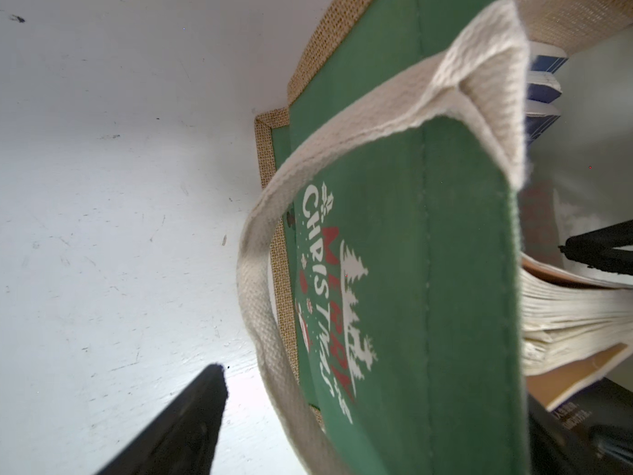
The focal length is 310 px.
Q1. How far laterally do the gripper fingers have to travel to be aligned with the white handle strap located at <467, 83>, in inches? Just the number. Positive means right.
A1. 1.0

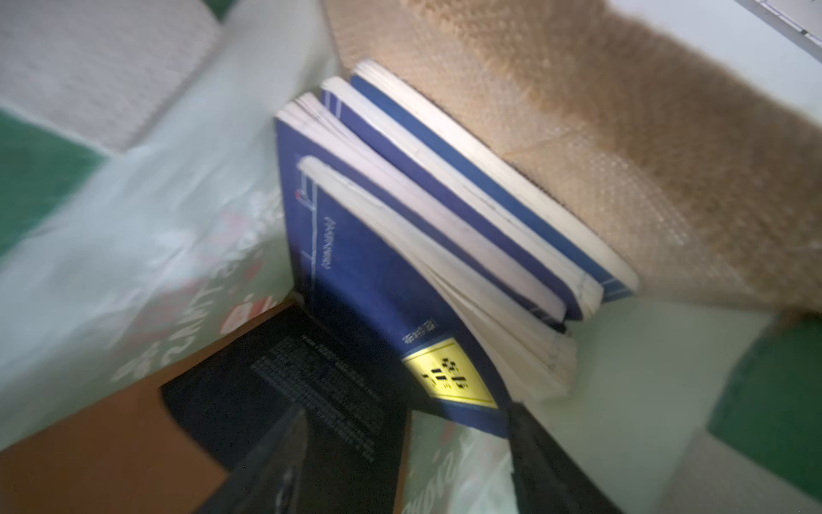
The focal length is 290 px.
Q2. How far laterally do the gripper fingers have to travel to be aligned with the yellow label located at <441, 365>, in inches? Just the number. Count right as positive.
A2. 0.6

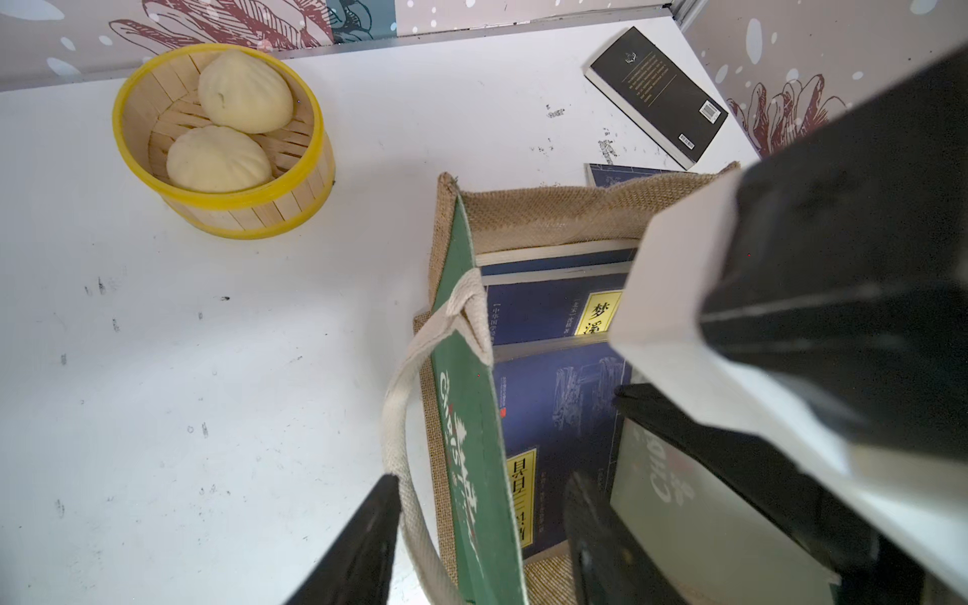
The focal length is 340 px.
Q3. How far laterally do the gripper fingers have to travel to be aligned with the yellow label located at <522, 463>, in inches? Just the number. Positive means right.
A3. 1.3

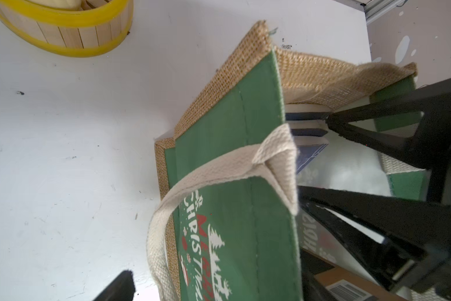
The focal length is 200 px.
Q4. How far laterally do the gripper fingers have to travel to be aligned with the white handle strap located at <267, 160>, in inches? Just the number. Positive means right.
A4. 0.9

